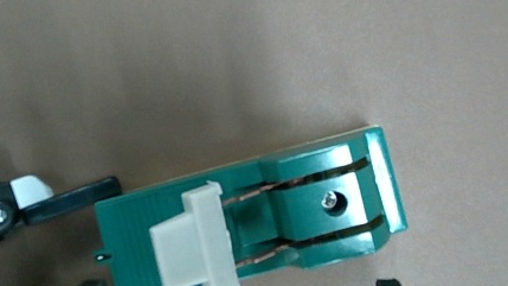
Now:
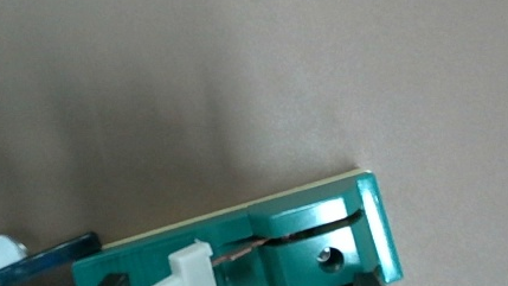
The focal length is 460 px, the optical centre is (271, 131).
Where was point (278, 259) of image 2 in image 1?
[286, 202]
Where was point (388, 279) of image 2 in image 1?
[394, 229]
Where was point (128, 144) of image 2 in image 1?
[148, 97]
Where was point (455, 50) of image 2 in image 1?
[469, 10]
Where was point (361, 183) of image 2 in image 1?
[369, 136]
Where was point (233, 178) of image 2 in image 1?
[247, 132]
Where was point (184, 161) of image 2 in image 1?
[200, 115]
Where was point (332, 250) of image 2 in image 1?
[337, 196]
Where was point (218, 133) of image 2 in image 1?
[233, 88]
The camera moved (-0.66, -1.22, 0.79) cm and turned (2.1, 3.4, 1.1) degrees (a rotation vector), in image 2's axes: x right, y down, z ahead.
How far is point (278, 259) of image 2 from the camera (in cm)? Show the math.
In image 1: (286, 202)
Lens distortion: small
Without the rotation = (286, 202) rotated by (-2.1, -3.4, -1.1) degrees = (260, 219)
Parallax in y = 219 − 259 = -40 px
Pixels from centre = 219 − 131 = 88 px
Depth = (focal length × move down − pixels from centre × move ahead) ÷ parallax = (460 × (-1.22) − 88 × 0.79) ÷ (-40) = (-561.2 − 69.52) ÷ (-40) = -630.72 ÷ (-40) = 15.8 cm
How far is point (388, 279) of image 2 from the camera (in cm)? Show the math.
In image 1: (394, 229)
Lens distortion: small
Without the rotation = (394, 229) rotated by (-2.1, -3.4, -1.1) degrees = (368, 243)
Parallax in y = 243 − 279 = -36 px
Pixels from centre = 243 − 131 = 112 px
Depth = (focal length × move down − pixels from centre × move ahead) ÷ parallax = (460 × (-1.22) − 112 × 0.79) ÷ (-36) = (-561.2 − 88.48) ÷ (-36) = -649.68 ÷ (-36) = 18.0 cm
